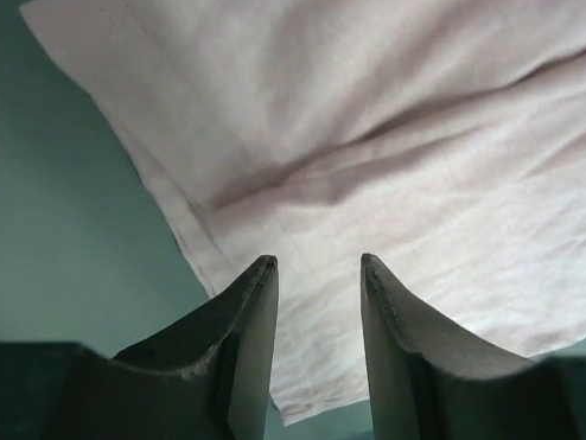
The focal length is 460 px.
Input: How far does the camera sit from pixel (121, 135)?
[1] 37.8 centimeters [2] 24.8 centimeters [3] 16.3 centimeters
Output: [3]
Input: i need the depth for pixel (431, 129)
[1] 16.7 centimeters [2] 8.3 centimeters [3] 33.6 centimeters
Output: [1]
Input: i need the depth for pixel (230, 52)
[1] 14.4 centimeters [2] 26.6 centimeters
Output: [1]
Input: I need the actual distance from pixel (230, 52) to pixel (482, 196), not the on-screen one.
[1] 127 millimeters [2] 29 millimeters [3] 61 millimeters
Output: [1]
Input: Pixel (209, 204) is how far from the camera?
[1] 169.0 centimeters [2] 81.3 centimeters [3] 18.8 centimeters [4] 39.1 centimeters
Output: [3]
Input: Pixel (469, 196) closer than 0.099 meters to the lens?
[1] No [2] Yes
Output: [1]
